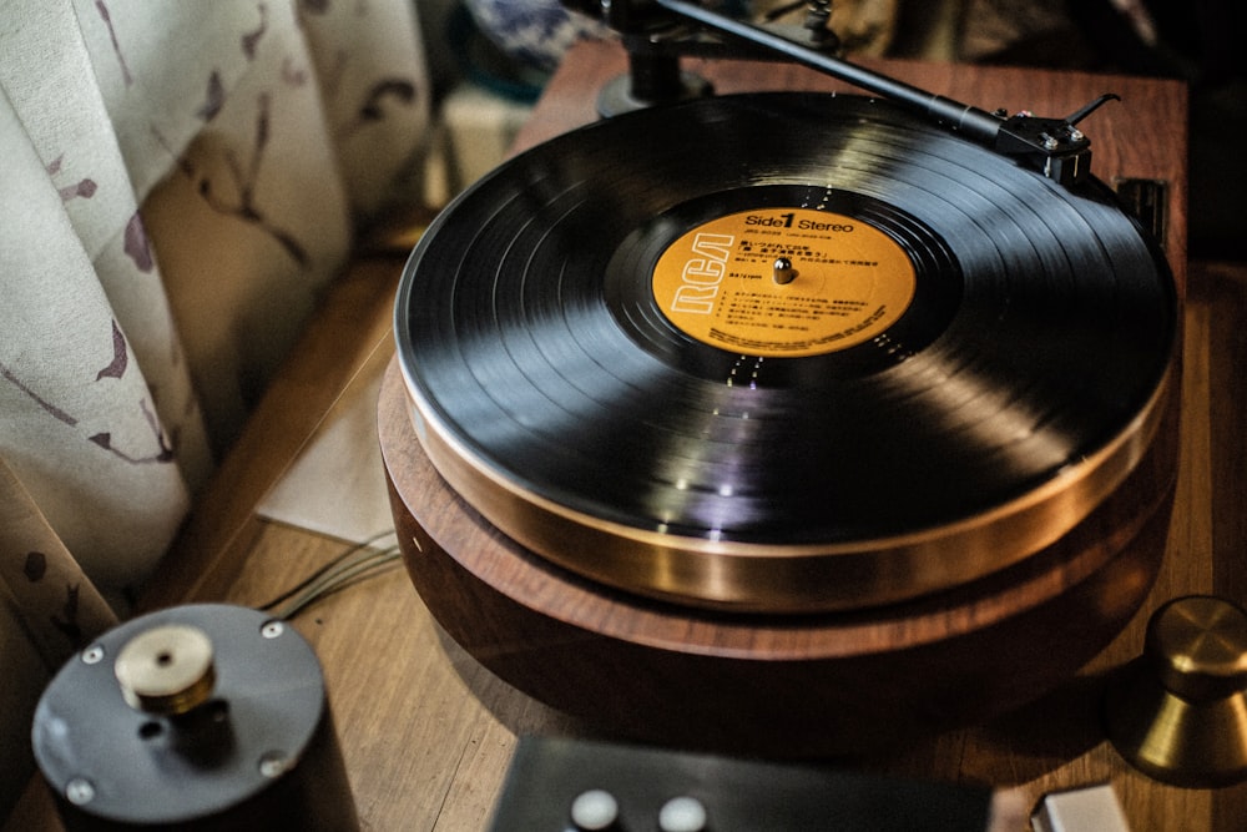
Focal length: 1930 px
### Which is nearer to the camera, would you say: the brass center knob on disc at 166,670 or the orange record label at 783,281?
the brass center knob on disc

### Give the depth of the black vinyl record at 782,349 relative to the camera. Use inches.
29.8 in

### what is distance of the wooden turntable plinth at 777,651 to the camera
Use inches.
26.4 in

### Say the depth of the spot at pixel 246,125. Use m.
1.079 m

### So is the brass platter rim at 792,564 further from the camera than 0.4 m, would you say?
yes

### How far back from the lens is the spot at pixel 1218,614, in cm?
70.6 cm

